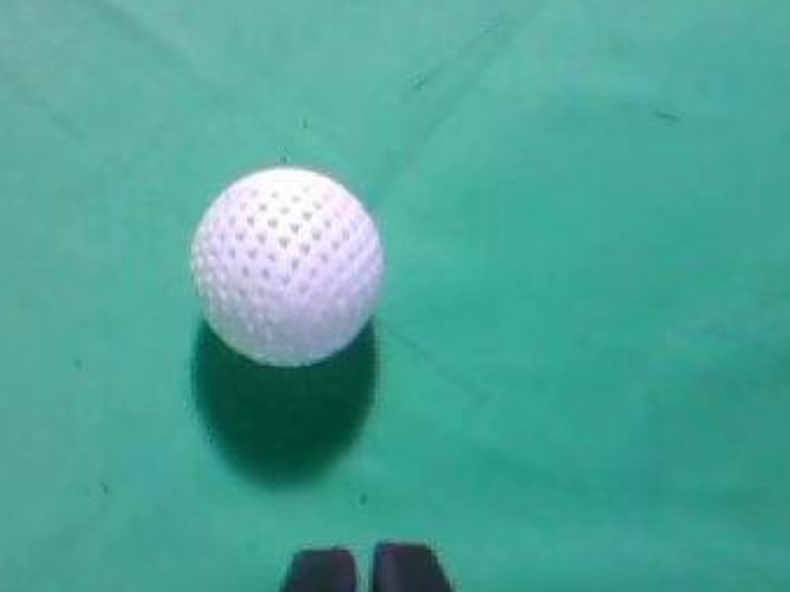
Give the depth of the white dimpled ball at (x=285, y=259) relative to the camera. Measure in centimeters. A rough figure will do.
22 centimeters.

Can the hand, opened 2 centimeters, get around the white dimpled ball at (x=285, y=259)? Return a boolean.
False

